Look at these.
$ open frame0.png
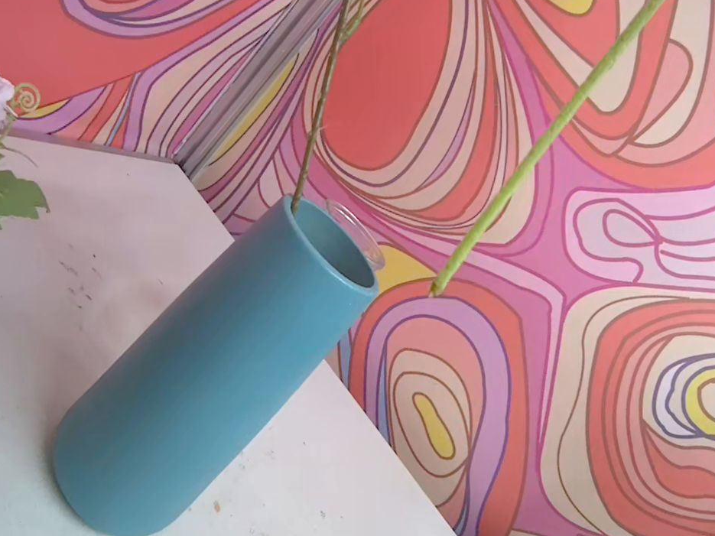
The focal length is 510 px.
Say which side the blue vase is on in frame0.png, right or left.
left
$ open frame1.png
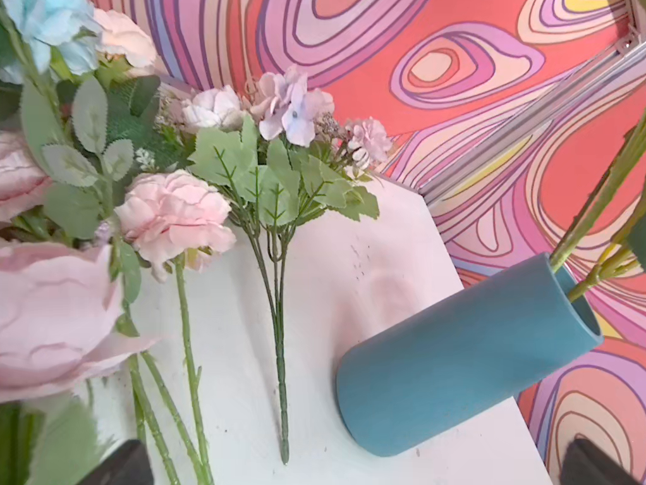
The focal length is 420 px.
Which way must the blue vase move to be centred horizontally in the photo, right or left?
left
